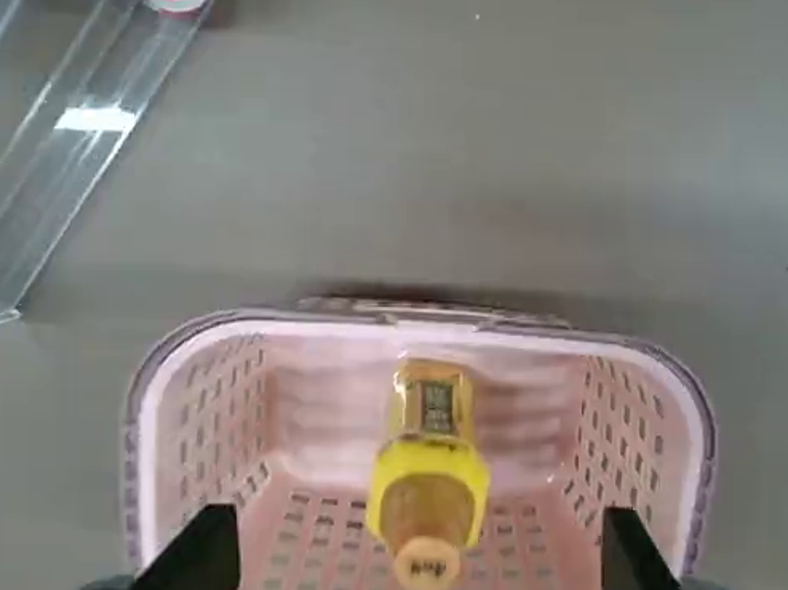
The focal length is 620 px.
Distance-wise, which is closer to the fingertips: the pink basket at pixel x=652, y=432 or the yellow drink? -> yellow drink
